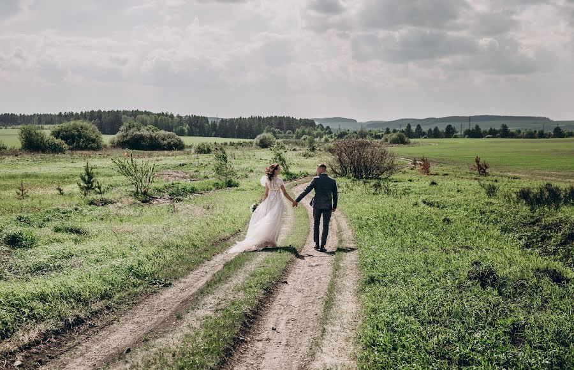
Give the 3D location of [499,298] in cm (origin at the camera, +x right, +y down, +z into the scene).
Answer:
(469, 250, 847)

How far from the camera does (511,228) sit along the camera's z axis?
49.9ft

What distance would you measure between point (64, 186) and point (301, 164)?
99.6 ft

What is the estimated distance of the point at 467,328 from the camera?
7246 mm

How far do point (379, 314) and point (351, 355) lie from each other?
54.9 inches

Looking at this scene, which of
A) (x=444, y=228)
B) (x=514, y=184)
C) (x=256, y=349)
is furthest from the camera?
(x=514, y=184)

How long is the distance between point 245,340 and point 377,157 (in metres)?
31.3

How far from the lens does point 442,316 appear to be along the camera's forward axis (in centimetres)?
769

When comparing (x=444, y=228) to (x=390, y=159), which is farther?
(x=390, y=159)

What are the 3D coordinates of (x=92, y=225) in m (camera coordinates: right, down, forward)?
(-7.99, 1.67, 15.77)

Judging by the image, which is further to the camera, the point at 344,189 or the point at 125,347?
the point at 344,189

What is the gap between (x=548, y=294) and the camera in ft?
29.2

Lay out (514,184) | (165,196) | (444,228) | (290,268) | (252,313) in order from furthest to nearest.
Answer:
(514,184)
(165,196)
(444,228)
(290,268)
(252,313)

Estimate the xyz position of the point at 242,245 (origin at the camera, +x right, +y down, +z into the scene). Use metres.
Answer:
(-1.54, 2.06, 13.12)

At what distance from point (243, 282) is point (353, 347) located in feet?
12.4

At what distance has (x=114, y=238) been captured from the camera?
13766 millimetres

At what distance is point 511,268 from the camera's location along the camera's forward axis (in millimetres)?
10258

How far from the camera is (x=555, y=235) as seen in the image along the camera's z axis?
45.2 ft

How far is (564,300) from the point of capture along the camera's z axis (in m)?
8.45

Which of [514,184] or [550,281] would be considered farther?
[514,184]

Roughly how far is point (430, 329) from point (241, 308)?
12.6ft

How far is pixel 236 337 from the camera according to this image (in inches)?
284

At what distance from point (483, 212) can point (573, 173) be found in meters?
39.5
